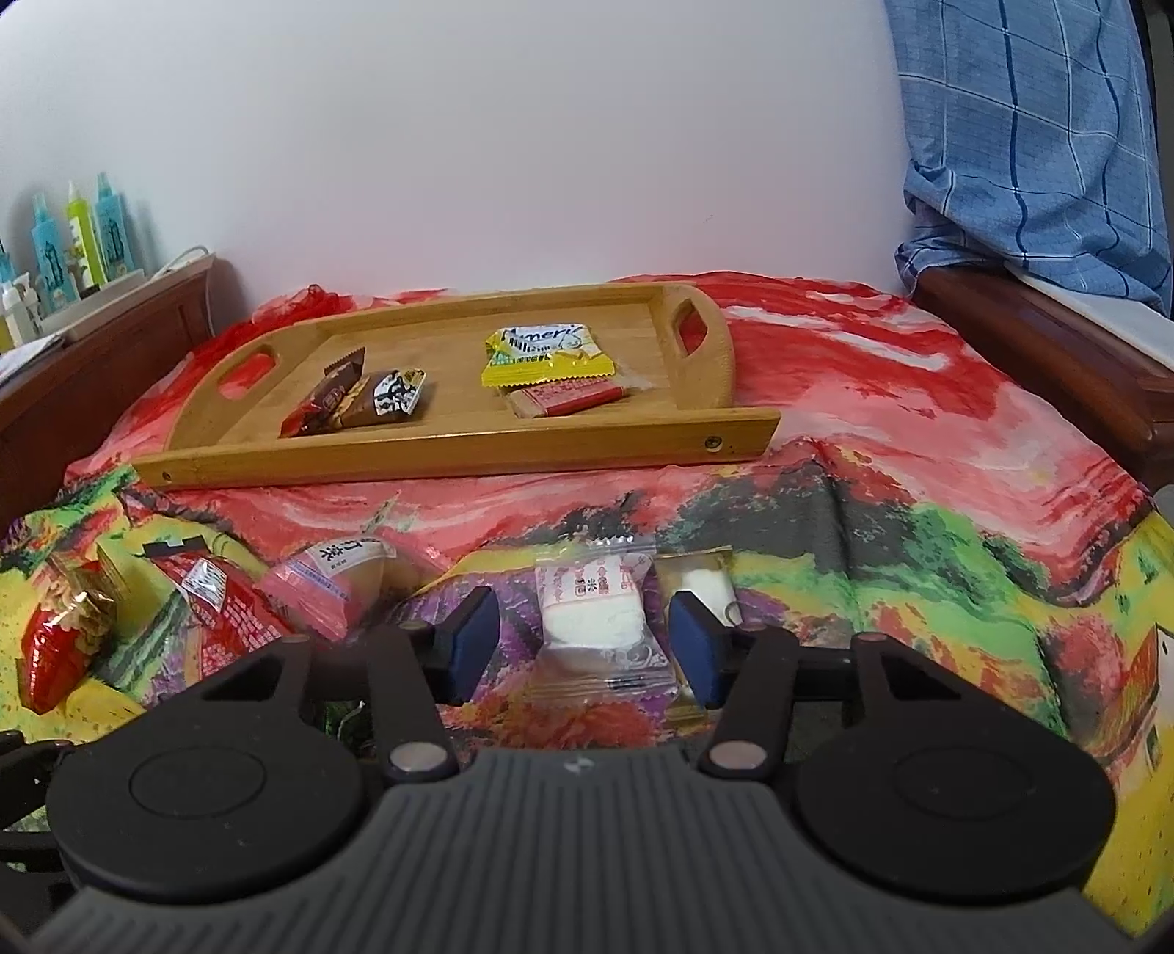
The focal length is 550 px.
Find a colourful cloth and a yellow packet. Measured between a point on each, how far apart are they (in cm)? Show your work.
Colourful cloth: at (918, 528), depth ≈ 20.8 cm
Yellow packet: at (546, 354), depth ≈ 31.9 cm
Offset in the image plane ≈ 19.3 cm
Depth offset = 31.9 - 20.8 = 11.1 cm
Straight-line distance = sqrt(offset in the image plane^2 + depth offset^2) = sqrt(19.3^2 + 11.1^2) = 22.3 cm
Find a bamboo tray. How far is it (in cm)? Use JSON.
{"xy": [441, 446], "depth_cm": 25.4}
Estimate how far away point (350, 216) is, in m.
0.625
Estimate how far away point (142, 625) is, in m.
0.193
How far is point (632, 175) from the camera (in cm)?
58.0
